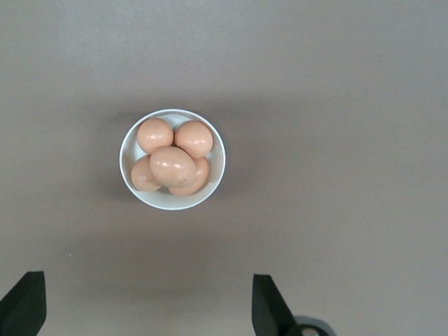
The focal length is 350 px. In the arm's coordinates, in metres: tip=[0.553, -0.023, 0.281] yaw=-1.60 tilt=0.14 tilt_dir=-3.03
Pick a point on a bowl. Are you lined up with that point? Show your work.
Bowl: at (170, 159)
Spot straight below the gripper: (158, 160)
Error right in the picture ≈ 0.013 m
Error up in the picture ≈ 0.001 m
Picture right, in the arm's axes = (cos(yaw), sin(yaw)) = (cos(-1.60), sin(-1.60)) = (-0.029, -1.000)
Picture up, in the arm's axes = (-sin(yaw), cos(yaw)) = (1.000, -0.029)
Move = error right · picture right + error up · picture up = 0.013 · (-0.029, -1.000) + 0.001 · (1.000, -0.029) = (0.001, -0.013) m
Goal = tip + move = (0.553, -0.023) + (0.001, -0.013) = (0.554, -0.036) m
Distance to move = √(0.001² + (-0.013)²) = 0.013 m
Lined up (within 0.02 m)? 0.013 < 0.02, so yes
